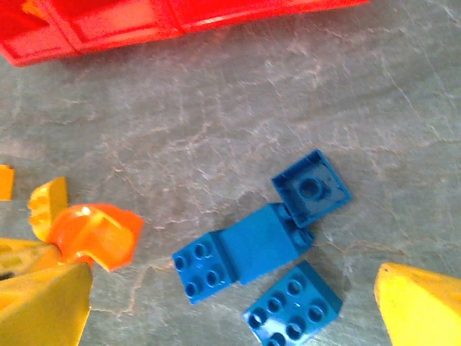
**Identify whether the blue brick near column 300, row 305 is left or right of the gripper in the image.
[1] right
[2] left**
1

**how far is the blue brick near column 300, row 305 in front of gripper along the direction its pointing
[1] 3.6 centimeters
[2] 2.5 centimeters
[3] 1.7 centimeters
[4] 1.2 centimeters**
1

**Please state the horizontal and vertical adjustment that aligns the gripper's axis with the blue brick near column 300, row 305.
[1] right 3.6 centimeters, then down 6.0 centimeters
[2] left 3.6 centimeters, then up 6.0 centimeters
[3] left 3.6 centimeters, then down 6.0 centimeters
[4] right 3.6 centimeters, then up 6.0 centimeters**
1

